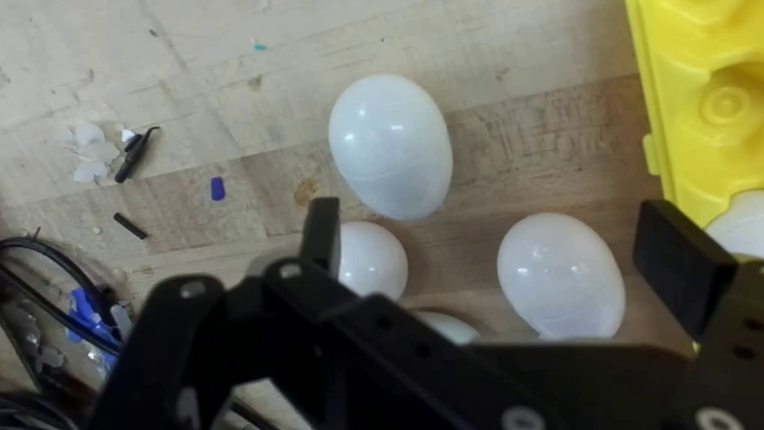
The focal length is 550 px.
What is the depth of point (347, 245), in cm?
23.7
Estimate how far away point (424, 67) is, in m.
0.223
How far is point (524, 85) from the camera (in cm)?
21.6
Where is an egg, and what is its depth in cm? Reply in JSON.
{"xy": [388, 133], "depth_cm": 19.9}
